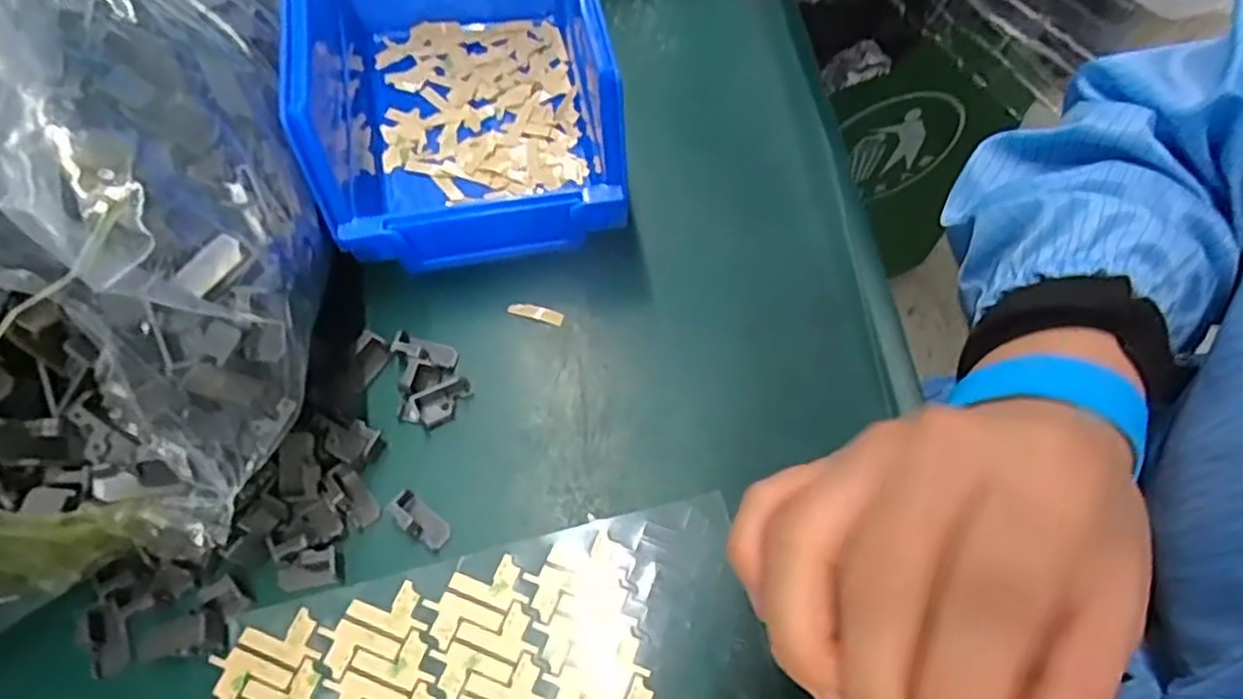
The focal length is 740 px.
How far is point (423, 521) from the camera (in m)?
0.244
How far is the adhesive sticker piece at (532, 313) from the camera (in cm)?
28.7
